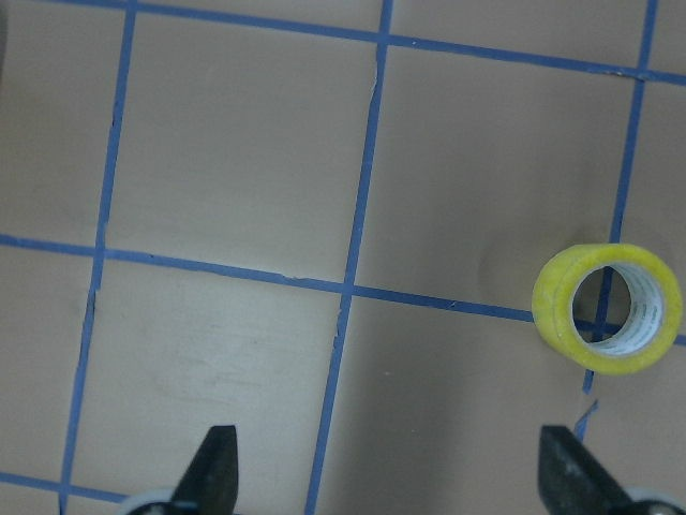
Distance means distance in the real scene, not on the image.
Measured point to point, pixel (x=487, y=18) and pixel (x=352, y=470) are 44.3 centimeters apart.
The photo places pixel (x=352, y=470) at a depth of 47.6 centimeters.
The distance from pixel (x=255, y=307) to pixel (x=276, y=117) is 17.9 centimeters.
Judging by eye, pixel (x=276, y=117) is 46.5 centimeters from the camera.
